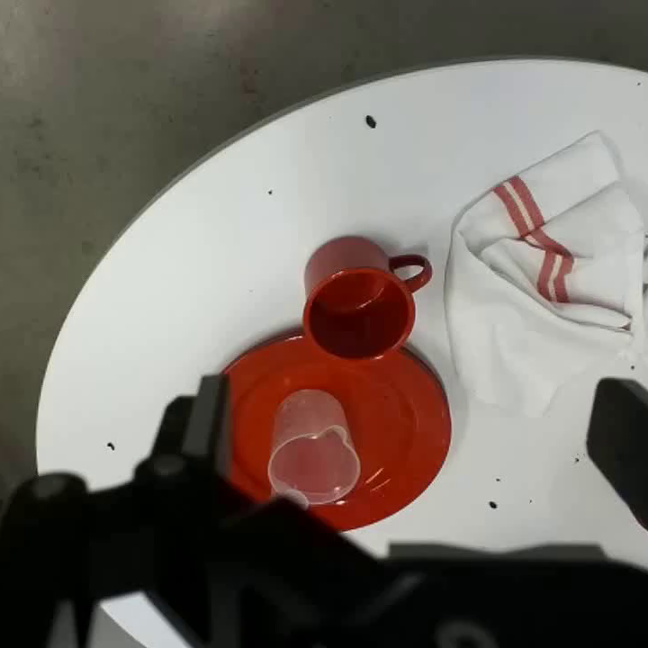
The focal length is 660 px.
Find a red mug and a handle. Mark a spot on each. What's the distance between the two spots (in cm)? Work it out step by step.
Red mug: at (361, 304), depth ≈ 62.1 cm
Handle: at (409, 259), depth ≈ 59.3 cm
Difference in the image plane ≈ 5.7 cm
Depth difference = 62.1 − 59.3 = 2.8 cm
Straight-line distance = √(difference in the image plane² + depth difference²) = √(5.7² + 2.8²) = 6.4 cm
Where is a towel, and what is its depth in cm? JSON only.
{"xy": [545, 257], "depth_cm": 57.5}
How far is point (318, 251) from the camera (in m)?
0.597
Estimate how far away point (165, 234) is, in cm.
59.4
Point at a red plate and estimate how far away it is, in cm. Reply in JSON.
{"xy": [389, 390], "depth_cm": 66.0}
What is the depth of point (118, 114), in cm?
138.3
